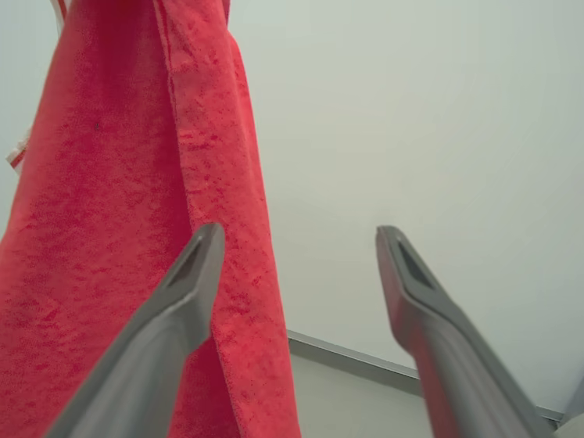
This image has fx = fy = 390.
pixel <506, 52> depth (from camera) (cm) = 50.3
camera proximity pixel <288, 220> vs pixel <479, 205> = pixel <479, 205>
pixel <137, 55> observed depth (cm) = 13.8
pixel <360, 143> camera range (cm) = 61.3
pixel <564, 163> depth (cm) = 53.3
